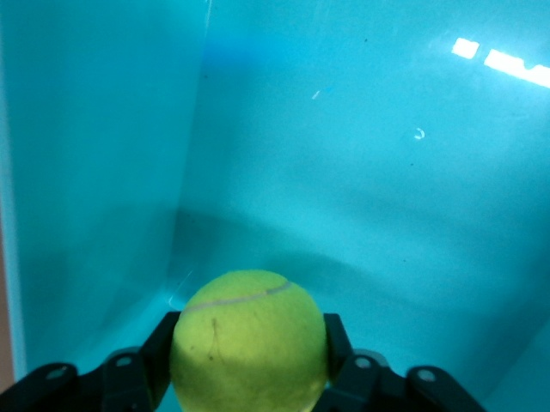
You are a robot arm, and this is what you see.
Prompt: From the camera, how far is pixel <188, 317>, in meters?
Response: About 0.13 m.

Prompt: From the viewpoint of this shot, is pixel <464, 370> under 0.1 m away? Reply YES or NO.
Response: NO

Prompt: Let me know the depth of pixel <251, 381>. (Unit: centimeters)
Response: 11 cm from the camera.

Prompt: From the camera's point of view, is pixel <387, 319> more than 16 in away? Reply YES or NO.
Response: NO

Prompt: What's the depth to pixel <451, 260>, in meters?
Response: The camera is 0.18 m from pixel <451, 260>.

